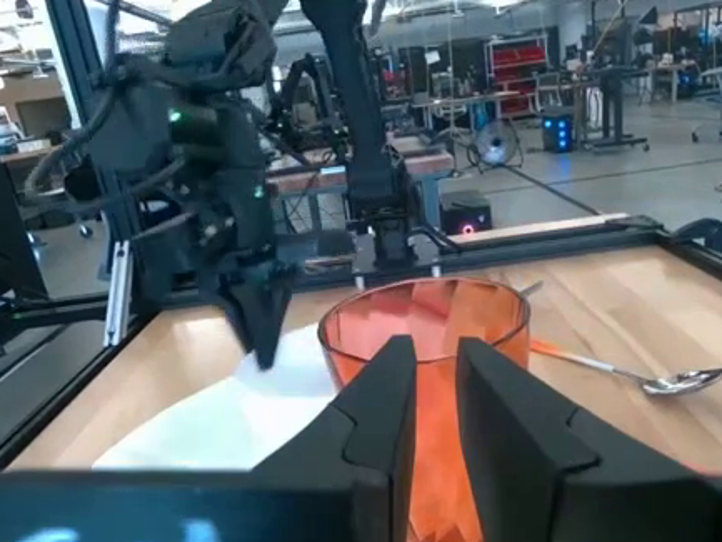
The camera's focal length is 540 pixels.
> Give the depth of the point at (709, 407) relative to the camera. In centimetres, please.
38.7
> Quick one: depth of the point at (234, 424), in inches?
18.5
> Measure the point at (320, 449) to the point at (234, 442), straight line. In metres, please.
0.416
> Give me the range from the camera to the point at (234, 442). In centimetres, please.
44.7
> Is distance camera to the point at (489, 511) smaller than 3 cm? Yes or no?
no
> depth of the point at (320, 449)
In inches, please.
2.4
